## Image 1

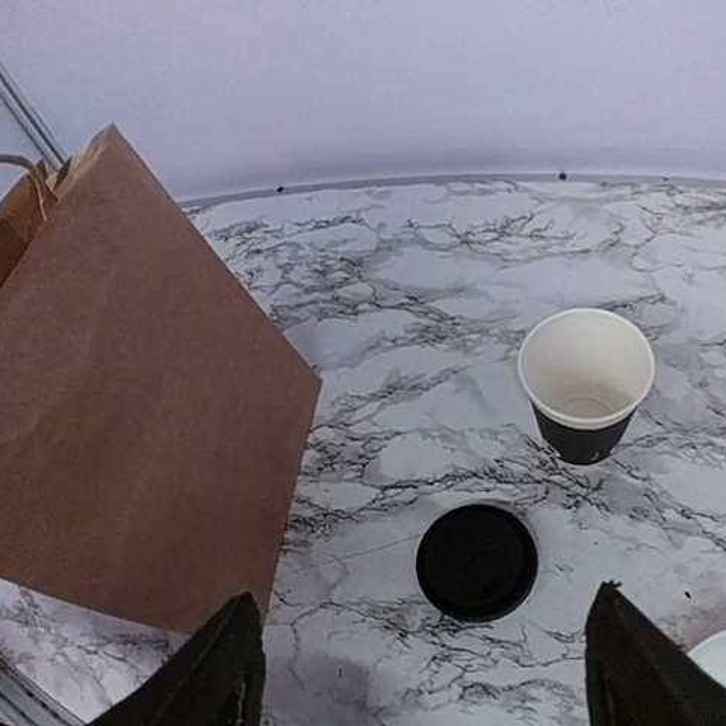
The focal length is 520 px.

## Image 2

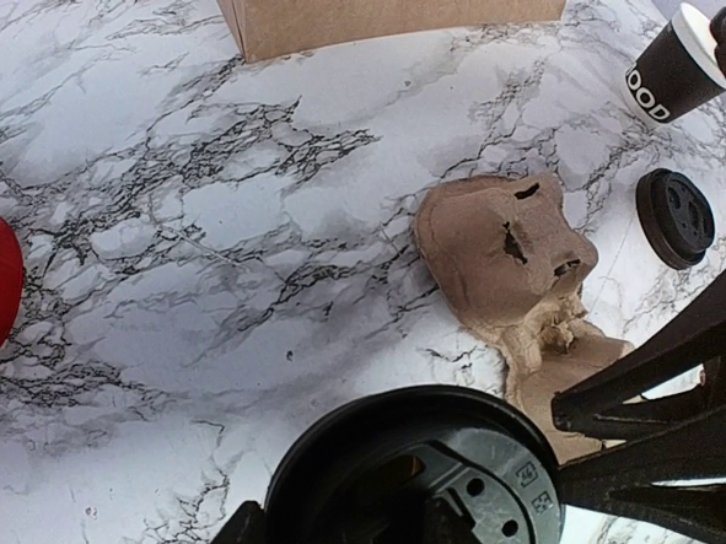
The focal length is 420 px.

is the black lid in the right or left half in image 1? right
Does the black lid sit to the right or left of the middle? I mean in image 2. right
